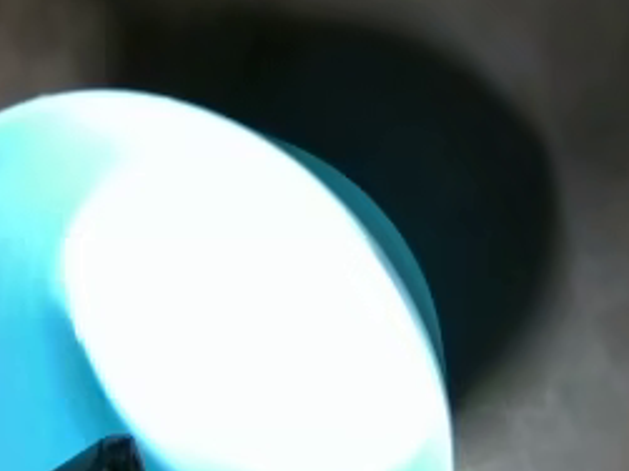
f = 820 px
Which is at a greater distance from the camera, the surface at x=241, y=341 or the surface at x=575, y=209? Reply in plain English. Answer: The surface at x=241, y=341 lies farther out.
Does the surface at x=91, y=404 lie farther from the camera than the surface at x=610, y=241? True or false? Answer: true
For this image, determine the depth of the surface at x=317, y=316. Reply in plain English. Answer: I'd say 186 mm.
Let me know the depth of the surface at x=31, y=246. Reply in plain English. Answer: The camera is 187 mm from the surface at x=31, y=246.
Find the distance between the surface at x=189, y=206 and the camera. Reply in plain English. Answer: About 185 mm.
Estimate the distance that separates the surface at x=610, y=241 and the surface at x=31, y=246. Reply in plain English. Answer: My estimate is 124 mm.
